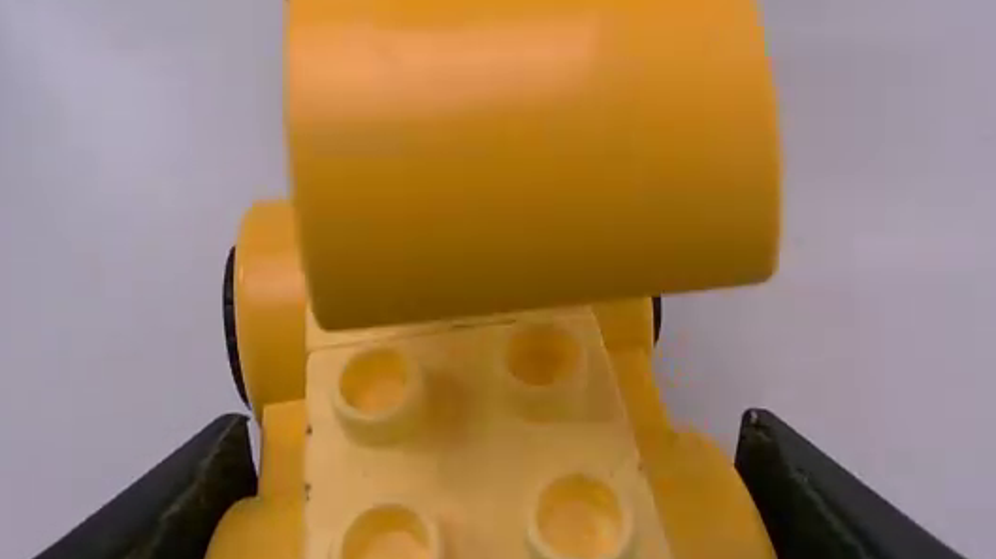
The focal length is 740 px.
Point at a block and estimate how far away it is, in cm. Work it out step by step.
Location: (479, 495)
Endpoints: (305, 468), (639, 468)
Apparent size = 639 - 305 = 334 px
Physical size ≈ 3.0 cm
Depth = focal length · physical size / apparent size = 740 · 3.0 / 334 = 6.6 cm
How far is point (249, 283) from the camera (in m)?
0.094
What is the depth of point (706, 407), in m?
0.116
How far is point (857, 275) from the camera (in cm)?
13.4
